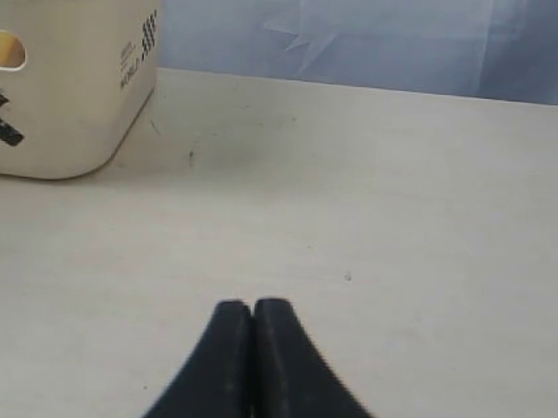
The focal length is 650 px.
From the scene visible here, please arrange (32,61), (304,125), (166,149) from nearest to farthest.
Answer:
(32,61), (166,149), (304,125)

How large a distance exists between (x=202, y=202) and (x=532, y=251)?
0.23m

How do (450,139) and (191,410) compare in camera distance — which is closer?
(191,410)

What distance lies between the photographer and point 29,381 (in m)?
0.33

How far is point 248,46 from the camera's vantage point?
79.4 cm

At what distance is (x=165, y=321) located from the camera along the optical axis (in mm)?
375

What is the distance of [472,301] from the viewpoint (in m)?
0.41

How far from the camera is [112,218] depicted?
452 millimetres

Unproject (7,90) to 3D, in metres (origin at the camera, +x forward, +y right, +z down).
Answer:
(0.430, -0.184, -0.080)

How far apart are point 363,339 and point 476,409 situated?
0.223 feet

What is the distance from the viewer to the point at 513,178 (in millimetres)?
548

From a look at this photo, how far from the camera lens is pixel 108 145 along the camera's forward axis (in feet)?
1.63

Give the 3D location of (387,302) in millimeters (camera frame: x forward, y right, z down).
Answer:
(407, 66, 57)

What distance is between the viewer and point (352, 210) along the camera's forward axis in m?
0.49

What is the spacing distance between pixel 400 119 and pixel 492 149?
0.09 meters

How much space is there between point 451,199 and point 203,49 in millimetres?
417

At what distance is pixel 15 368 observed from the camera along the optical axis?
0.34 m

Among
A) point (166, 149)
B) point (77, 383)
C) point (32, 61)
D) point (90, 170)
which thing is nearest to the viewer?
point (77, 383)

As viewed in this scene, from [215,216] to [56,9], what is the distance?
0.17 metres

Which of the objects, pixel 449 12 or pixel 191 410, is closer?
pixel 191 410

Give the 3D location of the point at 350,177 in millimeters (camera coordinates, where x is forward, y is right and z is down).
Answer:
(525, 57, -26)

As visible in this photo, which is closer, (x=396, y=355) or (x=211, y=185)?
(x=396, y=355)

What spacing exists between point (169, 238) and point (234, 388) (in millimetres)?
359
